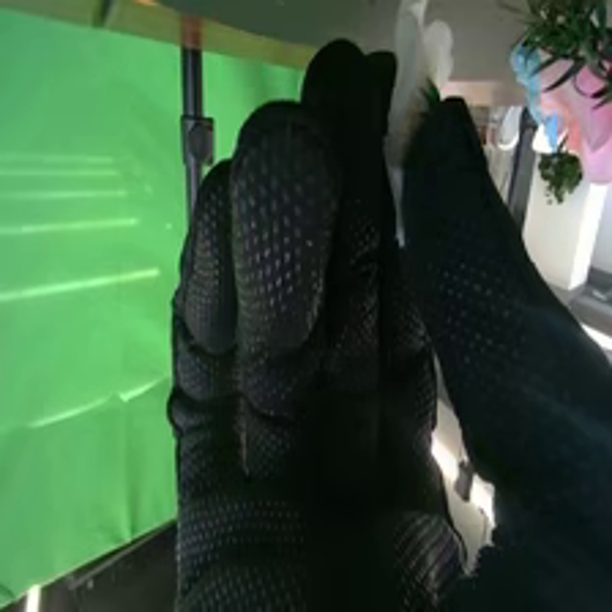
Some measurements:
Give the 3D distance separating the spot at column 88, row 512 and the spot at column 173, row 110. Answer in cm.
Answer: Just about 86.1 centimeters.
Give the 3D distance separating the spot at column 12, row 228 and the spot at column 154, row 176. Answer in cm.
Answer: Just about 37.8 centimeters.
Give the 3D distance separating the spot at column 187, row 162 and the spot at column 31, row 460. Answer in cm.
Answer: Just about 101.4 centimeters.
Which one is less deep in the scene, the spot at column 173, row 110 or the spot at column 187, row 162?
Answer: The spot at column 187, row 162 is closer to the camera.
